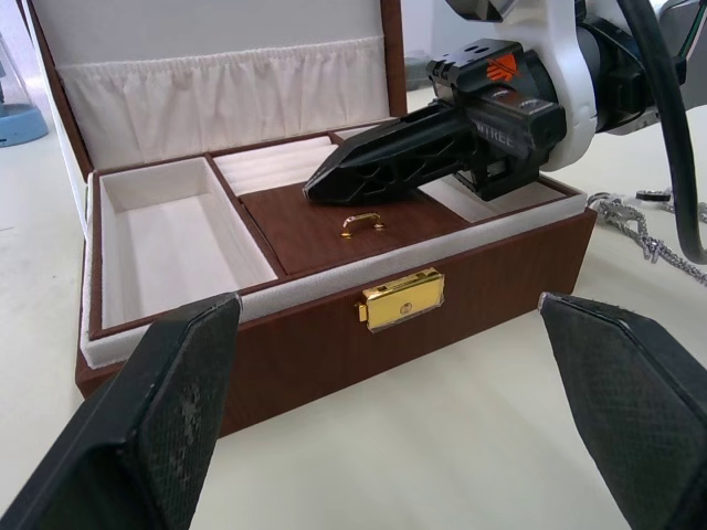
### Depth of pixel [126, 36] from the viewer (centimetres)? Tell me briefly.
Estimated at 25.3 cm.

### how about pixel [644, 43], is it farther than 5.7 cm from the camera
yes

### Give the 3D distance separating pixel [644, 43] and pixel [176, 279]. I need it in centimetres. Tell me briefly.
The distance is about 20.1 cm.

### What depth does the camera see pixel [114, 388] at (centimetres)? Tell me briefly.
I'd estimate 6.1 cm.

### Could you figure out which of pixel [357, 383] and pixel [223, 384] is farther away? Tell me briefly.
Pixel [357, 383], it's more distant.

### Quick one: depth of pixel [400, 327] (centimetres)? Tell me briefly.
Roughly 18.0 cm.

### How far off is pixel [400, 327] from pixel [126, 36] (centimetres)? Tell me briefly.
About 23.5 cm, straight-line.

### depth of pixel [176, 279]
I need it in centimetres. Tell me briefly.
Depth: 19.7 cm.

